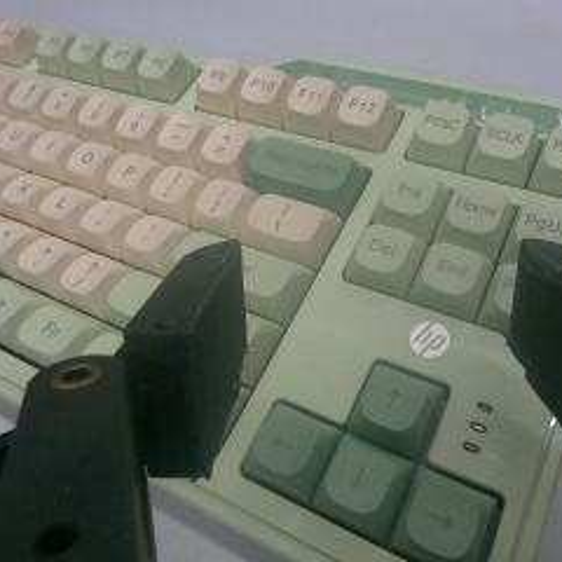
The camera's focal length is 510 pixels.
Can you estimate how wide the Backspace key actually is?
1.7 centimeters
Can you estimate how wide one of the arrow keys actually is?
1.7 centimeters
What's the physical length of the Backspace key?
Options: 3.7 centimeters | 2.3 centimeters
3.7 centimeters
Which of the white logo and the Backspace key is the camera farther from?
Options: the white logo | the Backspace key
the Backspace key
